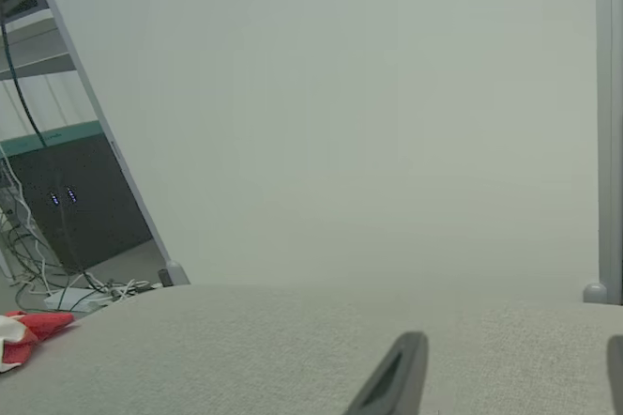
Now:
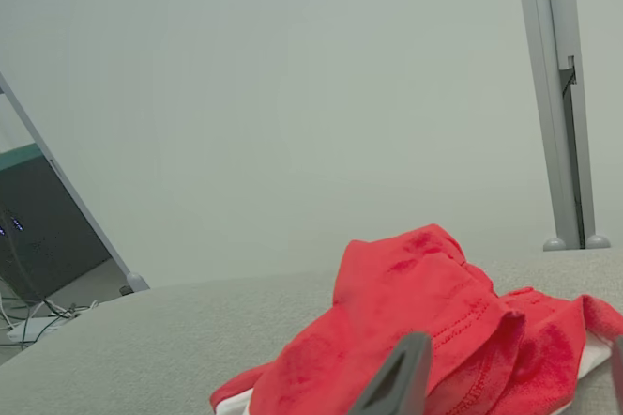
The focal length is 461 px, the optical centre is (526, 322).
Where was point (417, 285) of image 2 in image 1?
moved
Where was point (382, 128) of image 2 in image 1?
[438, 152]
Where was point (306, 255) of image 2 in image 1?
[344, 266]
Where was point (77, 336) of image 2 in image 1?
[107, 328]
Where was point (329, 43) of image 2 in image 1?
[398, 65]
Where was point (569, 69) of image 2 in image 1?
out of view
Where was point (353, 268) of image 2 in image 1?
moved
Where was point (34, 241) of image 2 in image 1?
[84, 213]
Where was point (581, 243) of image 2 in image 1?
out of view
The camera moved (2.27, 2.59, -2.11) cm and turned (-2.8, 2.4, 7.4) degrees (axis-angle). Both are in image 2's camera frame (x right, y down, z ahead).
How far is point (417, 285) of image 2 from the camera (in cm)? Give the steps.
In image 1: it moved, so can't triangulate
Estimated depth ≈ 22.7 cm
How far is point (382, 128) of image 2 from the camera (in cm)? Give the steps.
In image 1: (438, 152)
Lens distortion: small
With the camera's turn undone = (438, 152) rotated by (2.8, -2.4, -7.4) degrees = (393, 139)
Shift in x = 393 - 382 = 11 px
Pixels from centre = 393 - 526 = -133 px
Depth = (focal length × move right - pixels from centre × move ahead) / shift = (461 × 2.27 - (-133) × (-2.11)) / 11 = (1046.47 - 280.63) / 11 = 765.84 / 11 = 69.6 cm
